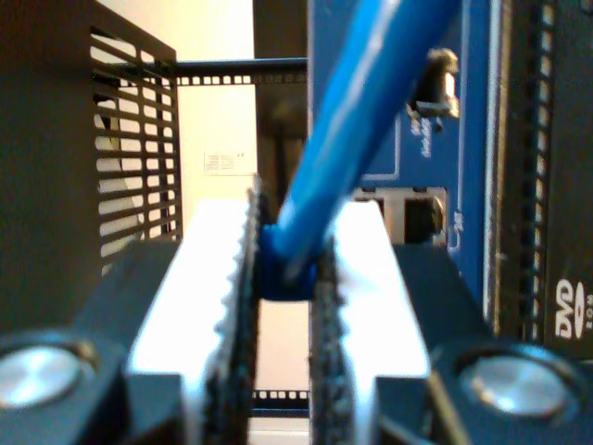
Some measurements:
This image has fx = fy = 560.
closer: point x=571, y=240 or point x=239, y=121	Point x=571, y=240.
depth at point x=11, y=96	0.27 m.
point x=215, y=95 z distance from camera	2.15 m.
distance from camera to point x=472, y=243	0.14 m.
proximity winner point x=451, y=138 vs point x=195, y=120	Point x=451, y=138.
